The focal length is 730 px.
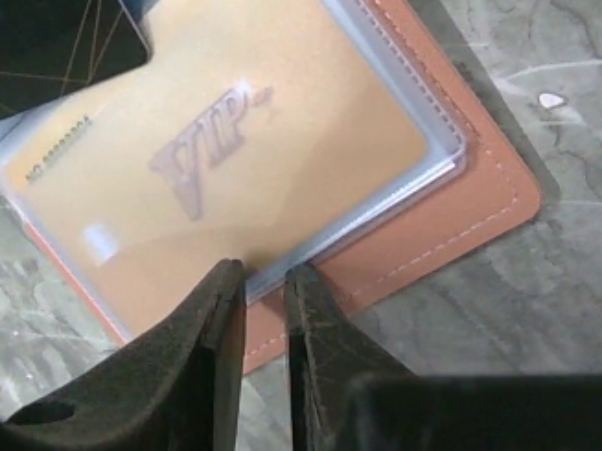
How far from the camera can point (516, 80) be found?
0.417ft

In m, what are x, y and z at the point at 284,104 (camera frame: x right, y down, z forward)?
(-0.003, -0.023, 0.138)

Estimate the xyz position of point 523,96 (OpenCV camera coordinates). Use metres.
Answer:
(0.039, -0.023, 0.127)

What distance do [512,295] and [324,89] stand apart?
53 mm

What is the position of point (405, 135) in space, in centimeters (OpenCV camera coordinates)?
(1.9, -1.7, 13.4)

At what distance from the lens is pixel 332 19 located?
0.130 m

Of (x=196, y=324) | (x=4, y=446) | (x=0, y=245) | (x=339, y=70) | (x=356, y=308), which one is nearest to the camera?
(x=4, y=446)

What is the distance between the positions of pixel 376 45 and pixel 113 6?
5.1 cm

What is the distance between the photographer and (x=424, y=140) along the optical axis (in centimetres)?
13.4

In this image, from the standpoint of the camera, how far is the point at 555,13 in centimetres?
12.1

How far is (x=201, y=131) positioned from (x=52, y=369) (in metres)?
0.088

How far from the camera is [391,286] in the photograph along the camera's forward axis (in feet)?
0.488

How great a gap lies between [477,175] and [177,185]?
0.200 feet

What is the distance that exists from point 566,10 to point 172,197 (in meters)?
0.084

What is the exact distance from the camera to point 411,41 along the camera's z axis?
0.424 feet

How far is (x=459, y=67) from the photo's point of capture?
0.426ft

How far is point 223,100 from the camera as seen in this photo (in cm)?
14.1

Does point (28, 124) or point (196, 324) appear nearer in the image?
point (196, 324)

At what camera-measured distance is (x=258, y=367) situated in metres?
0.168

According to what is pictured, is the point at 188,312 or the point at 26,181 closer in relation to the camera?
the point at 188,312

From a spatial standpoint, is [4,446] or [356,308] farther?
[356,308]

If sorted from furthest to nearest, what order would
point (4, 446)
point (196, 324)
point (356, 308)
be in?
point (356, 308) > point (196, 324) > point (4, 446)
